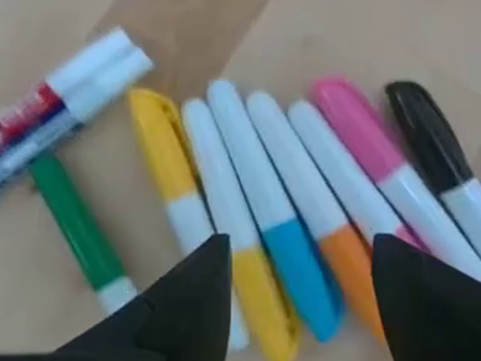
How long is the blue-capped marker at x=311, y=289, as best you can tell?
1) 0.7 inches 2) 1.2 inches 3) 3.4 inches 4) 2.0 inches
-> 3)
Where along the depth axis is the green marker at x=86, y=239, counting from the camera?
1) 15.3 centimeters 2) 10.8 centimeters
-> 1)
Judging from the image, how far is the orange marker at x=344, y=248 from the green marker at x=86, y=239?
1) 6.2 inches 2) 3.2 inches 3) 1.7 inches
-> 2)
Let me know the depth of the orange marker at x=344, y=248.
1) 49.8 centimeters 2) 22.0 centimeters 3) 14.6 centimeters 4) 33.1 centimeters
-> 3)
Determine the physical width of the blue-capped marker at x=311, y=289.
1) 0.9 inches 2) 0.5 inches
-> 2)
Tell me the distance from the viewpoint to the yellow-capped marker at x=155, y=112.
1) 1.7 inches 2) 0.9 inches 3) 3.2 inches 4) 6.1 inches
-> 4)
